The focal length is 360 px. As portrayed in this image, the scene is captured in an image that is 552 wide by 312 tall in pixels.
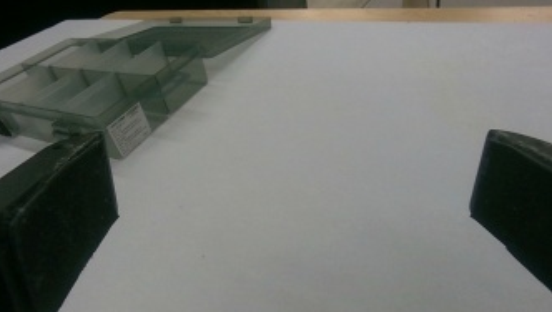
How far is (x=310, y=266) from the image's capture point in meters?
0.180

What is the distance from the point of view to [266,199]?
220 millimetres

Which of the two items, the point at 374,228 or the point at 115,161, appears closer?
the point at 374,228

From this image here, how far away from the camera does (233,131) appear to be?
0.283 meters

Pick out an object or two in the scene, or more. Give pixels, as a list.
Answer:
- box (93, 85)

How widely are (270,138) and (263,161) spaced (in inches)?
1.04

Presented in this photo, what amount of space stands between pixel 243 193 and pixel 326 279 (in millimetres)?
79

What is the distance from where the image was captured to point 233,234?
203mm

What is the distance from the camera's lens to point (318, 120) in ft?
0.903

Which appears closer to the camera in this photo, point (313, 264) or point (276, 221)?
point (313, 264)

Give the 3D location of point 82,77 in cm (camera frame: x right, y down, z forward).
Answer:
(-18.2, -7.4, 33.3)

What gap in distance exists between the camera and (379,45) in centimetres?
35.4

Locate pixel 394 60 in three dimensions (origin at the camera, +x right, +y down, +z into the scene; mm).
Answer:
(106, -85, 324)

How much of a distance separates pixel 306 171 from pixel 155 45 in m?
0.214

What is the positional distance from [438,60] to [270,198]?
201 mm

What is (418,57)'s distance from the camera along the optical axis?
0.323 metres

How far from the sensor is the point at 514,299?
0.497ft

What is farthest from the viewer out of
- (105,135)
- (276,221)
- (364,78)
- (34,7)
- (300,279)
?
(34,7)
